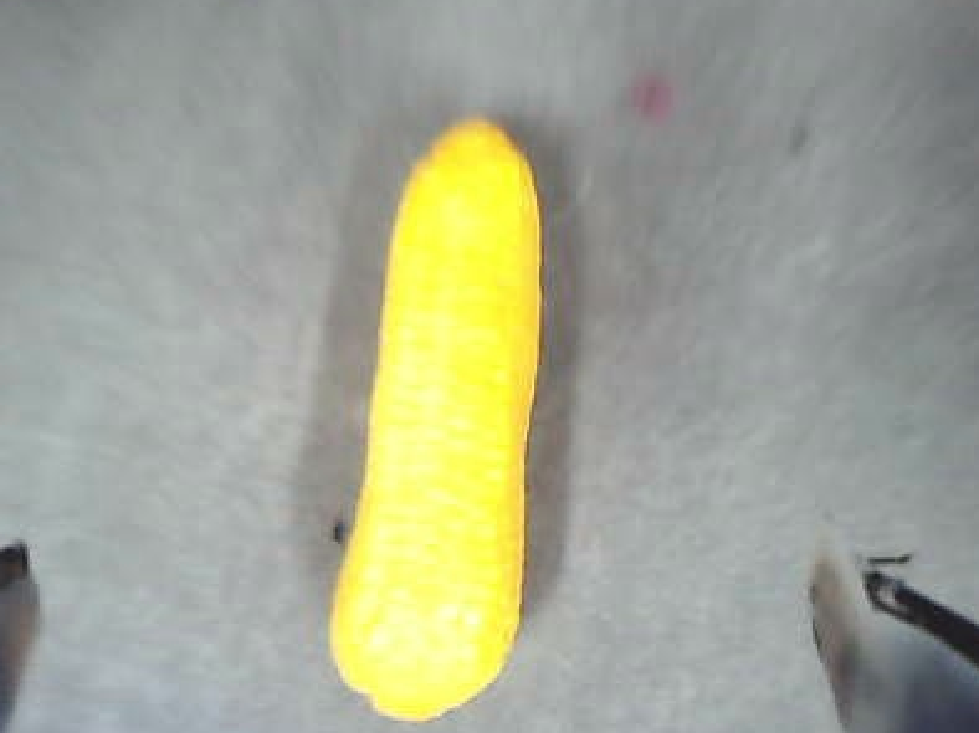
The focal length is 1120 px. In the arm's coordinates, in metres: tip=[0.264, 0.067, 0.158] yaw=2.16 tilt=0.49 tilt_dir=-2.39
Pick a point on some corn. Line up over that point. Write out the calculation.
Corn: pixel (443, 421)
Going straight down, the gripper lands at: (477, 537)
Offset right in the image ≈ -0.008 m
Offset up in the image ≈ 0.026 m
Image right, in the arm's axes = (cos(yaw), sin(yaw)) = (cos(2.16), sin(2.16)) = (-0.556, 0.831)
Image up, in the arm's axes = (-sin(yaw), cos(yaw)) = (-0.831, -0.556)
Move = offset right · image right + offset up · image up = -0.008 · (-0.556, 0.831) + 0.026 · (-0.831, -0.556) = (-0.017, -0.021) m
Goal = tip + move = (0.264, 0.067) + (-0.017, -0.021) = (0.247, 0.046) m
Length of the move = √((-0.017)² + (-0.021)²) = 0.027 m
Lined up to begin with (within 0.02 m)? 0.027 ≥ 0.02, so no
